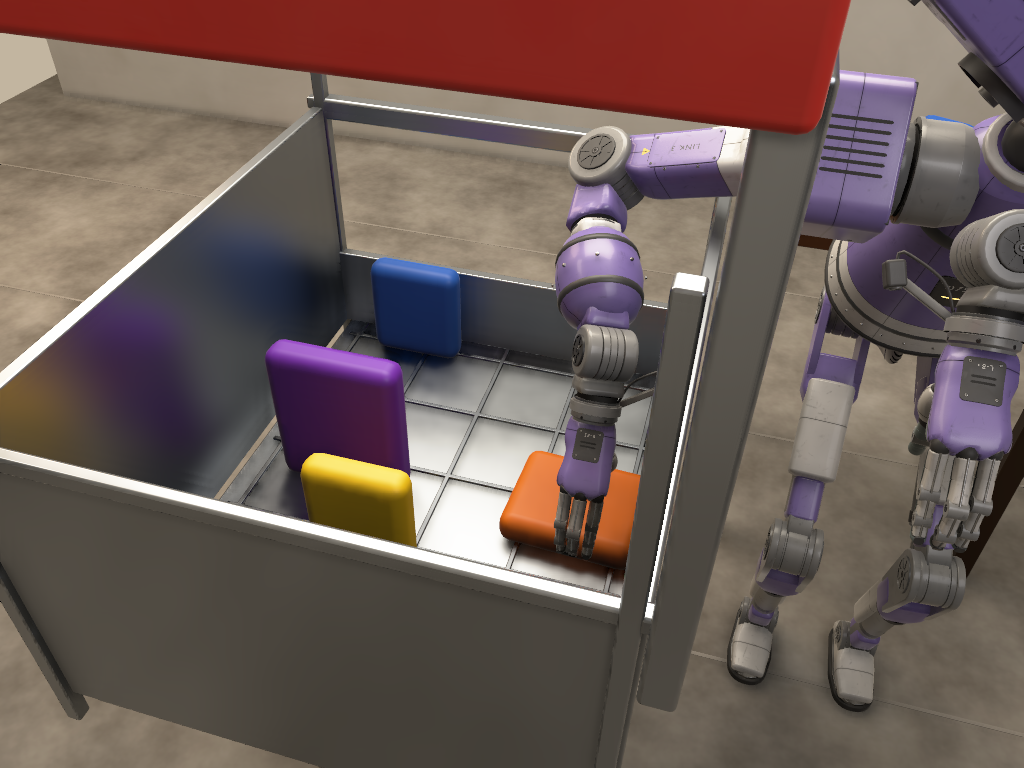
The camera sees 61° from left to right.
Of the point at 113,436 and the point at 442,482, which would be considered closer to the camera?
the point at 113,436

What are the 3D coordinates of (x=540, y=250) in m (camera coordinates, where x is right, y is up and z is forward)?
(0.096, 0.451, 2.952)

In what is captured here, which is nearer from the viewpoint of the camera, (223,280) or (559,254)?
(559,254)

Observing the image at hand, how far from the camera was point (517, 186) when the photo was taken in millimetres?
3305

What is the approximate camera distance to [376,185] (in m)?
3.291

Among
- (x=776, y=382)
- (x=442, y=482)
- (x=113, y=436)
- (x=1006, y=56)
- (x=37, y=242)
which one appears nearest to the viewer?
(x=1006, y=56)

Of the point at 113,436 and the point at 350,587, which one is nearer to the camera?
the point at 350,587

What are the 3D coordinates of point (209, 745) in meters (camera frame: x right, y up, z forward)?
(-0.554, -0.662, 1.599)

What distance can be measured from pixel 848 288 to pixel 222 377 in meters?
0.935

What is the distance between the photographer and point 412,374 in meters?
1.552

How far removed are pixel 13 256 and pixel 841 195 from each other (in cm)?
276.8

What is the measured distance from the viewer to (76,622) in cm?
95.2

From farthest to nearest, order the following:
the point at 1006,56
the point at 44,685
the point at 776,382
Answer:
the point at 776,382, the point at 44,685, the point at 1006,56

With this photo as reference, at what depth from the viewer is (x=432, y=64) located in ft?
1.174

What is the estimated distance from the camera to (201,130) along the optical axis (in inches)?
143.25

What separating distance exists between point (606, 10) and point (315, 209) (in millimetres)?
1210

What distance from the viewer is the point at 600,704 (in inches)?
30.11

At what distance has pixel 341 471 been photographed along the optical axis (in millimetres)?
1128

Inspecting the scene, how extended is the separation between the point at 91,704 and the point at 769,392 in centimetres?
177.7

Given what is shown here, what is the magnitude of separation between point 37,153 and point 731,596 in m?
3.136

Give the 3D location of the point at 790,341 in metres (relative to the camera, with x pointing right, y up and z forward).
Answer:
(0.823, 0.126, 2.581)

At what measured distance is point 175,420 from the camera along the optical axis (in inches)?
46.69

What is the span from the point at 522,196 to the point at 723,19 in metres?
2.982
